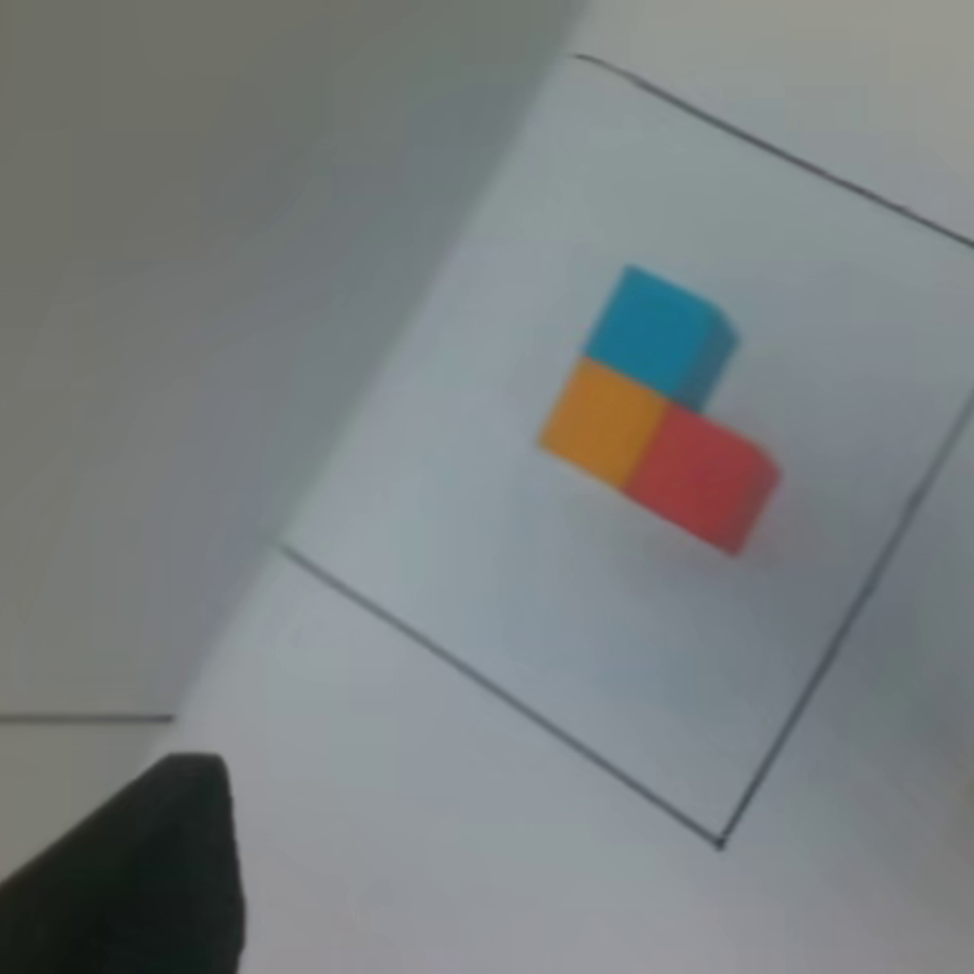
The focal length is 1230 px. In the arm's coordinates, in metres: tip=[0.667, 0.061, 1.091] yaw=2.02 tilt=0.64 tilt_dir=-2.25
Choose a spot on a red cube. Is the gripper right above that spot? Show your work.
Red cube: at (701, 477)
Going straight down, the gripper lands at: (902, 724)
Gap right in the picture ≈ -0.064 m
Gap up in the picture ≈ 0.090 m
Picture right, in the arm's axes = (cos(yaw), sin(yaw)) = (cos(2.02), sin(2.02)) = (-0.434, 0.901)
Picture up, in the arm's axes = (-sin(yaw), cos(yaw)) = (-0.901, -0.434)
Move = gap right × picture right + gap up × picture up = -0.064 × (-0.434, 0.901) + 0.090 × (-0.901, -0.434) = (-0.053, -0.097) m
New position = tip + move = (0.667, 0.061) + (-0.053, -0.097) = (0.614, -0.036) m
Distance to move = √((-0.053)² + (-0.097)²) = 0.111 m
Lined up (within 0.02 m)? 0.111 ≥ 0.02, so no
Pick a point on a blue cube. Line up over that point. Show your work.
Blue cube: at (664, 335)
Going straight down, the gripper lands at: (902, 724)
Gap right in the picture ≈ -0.076 m
Gap up in the picture ≈ 0.144 m
Picture right, in the arm's axes = (cos(yaw), sin(yaw)) = (cos(2.02), sin(2.02)) = (-0.434, 0.901)
Picture up, in the arm's axes = (-sin(yaw), cos(yaw)) = (-0.901, -0.434)
Move = gap right × picture right + gap up × picture up = -0.076 × (-0.434, 0.901) + 0.144 × (-0.901, -0.434) = (-0.097, -0.131) m
New position = tip + move = (0.667, 0.061) + (-0.097, -0.131) = (0.570, -0.070) m
Distance to move = √((-0.097)² + (-0.131)²) = 0.163 m
Already lined up (within 0.02 m)? 0.163 ≥ 0.02, so no
